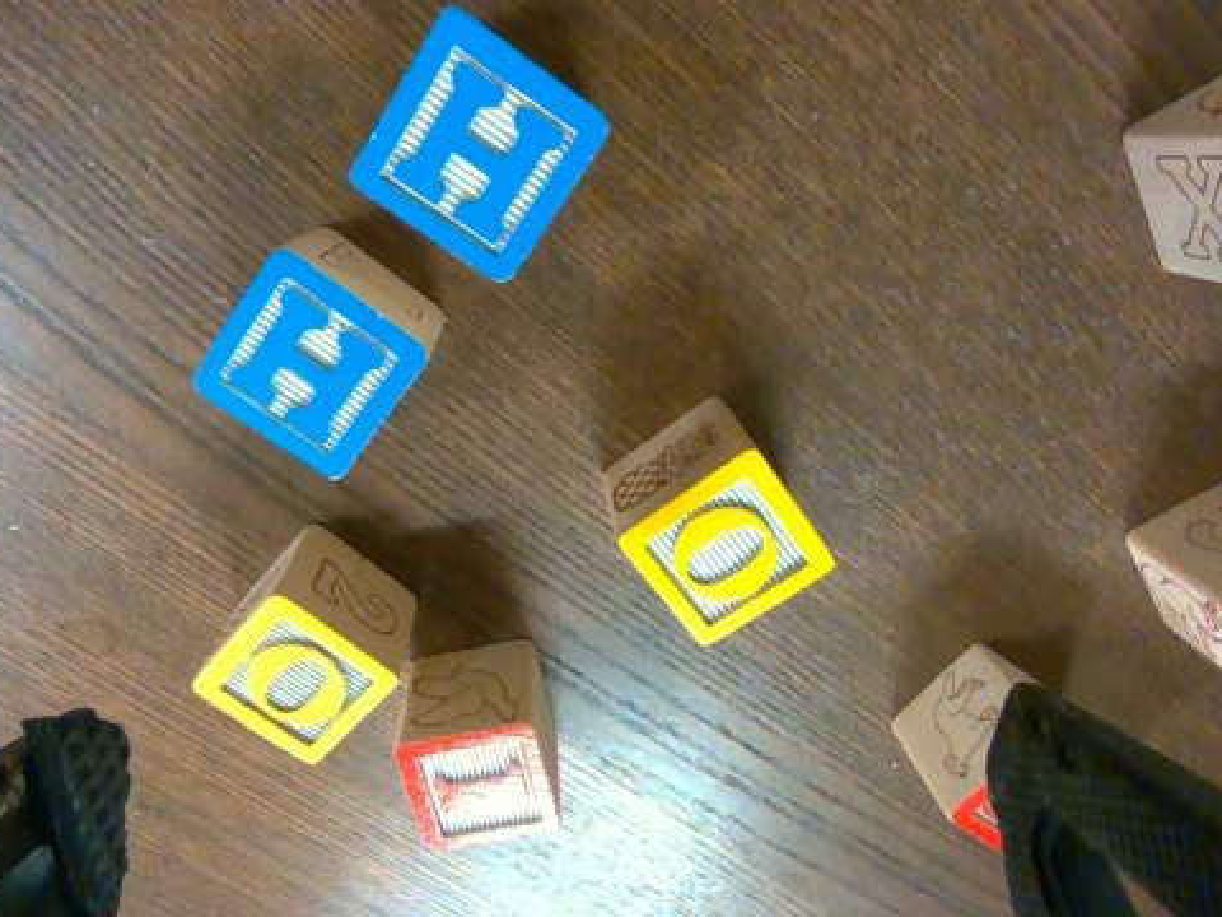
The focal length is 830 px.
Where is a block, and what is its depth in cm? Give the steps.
Position in the image: (490, 136)
Edge pixels: (421, 229), (533, 65)
Size in pixels = √((533 - 421)² + (229 - 65)²) = 199 px
Physical size ≈ 2.9 cm
Distance = focal length · physical size / size in pixels = 830 · 2.9 / 199 = 12.1 cm
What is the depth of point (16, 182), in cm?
15.5
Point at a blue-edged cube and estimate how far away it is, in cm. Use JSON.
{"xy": [324, 342], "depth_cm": 13.6}
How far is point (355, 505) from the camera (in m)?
0.181
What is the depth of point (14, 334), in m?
0.166
